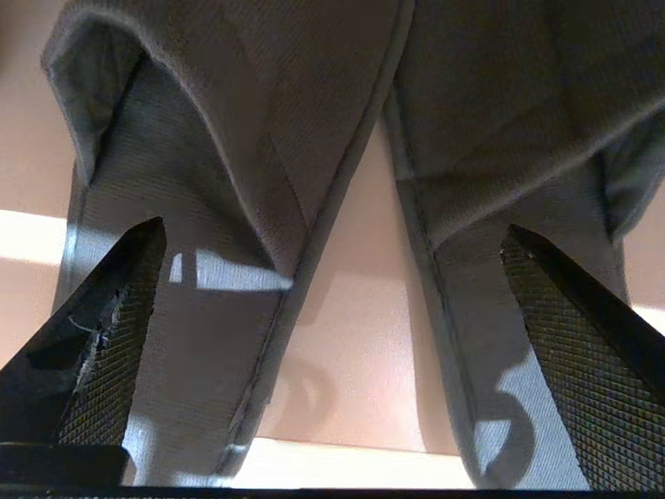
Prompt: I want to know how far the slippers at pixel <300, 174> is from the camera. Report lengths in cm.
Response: It's about 16.4 cm away.

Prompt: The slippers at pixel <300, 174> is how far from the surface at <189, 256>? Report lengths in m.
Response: It's about 0.050 m.

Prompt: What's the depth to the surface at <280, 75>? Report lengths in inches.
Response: Somewhere near 6.1 in.

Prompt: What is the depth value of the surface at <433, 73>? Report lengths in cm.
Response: Looks like 18.0 cm.

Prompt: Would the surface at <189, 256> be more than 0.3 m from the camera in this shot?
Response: Nope

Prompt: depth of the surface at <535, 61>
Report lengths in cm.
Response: It's roughly 16.4 cm from the lens.

